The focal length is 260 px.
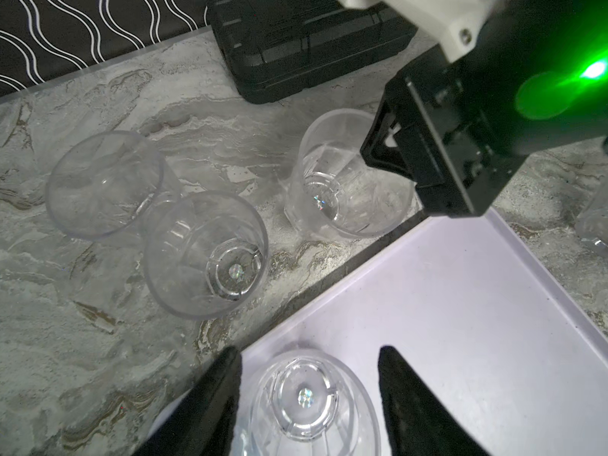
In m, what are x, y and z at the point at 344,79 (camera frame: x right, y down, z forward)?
(0.054, -0.183, 0.327)

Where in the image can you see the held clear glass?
[331,189]

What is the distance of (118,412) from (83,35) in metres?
0.423

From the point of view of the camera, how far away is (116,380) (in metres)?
0.236

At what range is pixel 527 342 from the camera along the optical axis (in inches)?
9.26

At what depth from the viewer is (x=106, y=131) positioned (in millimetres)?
309

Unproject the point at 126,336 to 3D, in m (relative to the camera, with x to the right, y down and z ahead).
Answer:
(-0.163, 0.093, 0.245)

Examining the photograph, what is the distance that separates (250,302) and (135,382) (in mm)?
114

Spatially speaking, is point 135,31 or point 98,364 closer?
point 98,364

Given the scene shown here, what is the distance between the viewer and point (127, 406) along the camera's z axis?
0.754 feet

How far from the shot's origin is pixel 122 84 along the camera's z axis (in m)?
0.328

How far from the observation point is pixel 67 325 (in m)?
0.249

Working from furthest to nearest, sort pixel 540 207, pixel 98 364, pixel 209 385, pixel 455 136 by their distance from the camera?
1. pixel 540 207
2. pixel 98 364
3. pixel 455 136
4. pixel 209 385

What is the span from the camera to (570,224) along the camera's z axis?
26.7cm

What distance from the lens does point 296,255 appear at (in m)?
0.264

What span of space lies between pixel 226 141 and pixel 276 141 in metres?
0.059

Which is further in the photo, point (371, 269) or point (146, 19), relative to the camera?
point (146, 19)

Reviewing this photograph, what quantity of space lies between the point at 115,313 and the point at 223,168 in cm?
16.9
